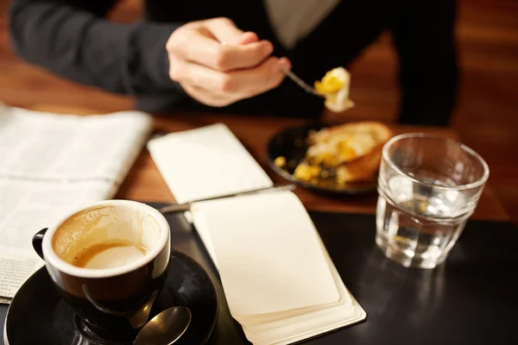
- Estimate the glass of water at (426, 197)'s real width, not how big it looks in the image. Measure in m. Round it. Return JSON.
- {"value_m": 0.08}
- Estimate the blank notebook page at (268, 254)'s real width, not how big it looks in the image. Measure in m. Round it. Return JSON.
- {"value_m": 0.09}
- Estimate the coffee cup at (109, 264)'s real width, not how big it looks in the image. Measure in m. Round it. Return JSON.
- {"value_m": 0.08}
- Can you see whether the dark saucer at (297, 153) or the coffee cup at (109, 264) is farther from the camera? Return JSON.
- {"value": "dark saucer"}
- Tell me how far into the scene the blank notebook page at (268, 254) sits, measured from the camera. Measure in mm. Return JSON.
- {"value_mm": 539}
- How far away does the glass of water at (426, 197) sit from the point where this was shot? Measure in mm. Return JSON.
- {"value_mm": 566}
